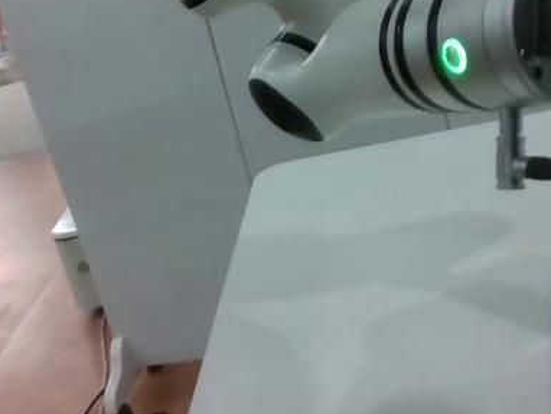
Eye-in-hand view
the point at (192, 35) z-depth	1505 mm
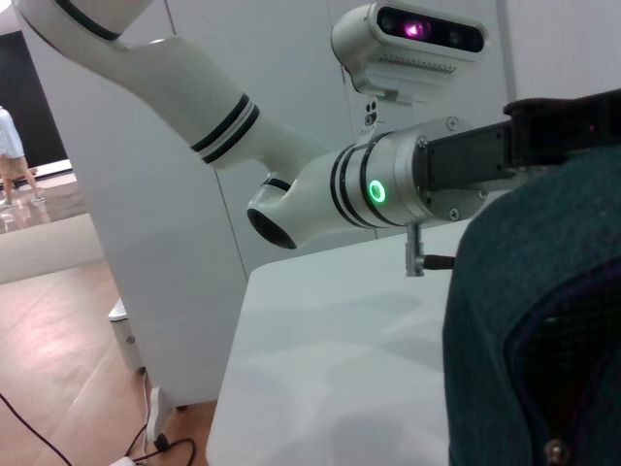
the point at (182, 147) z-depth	1496 mm
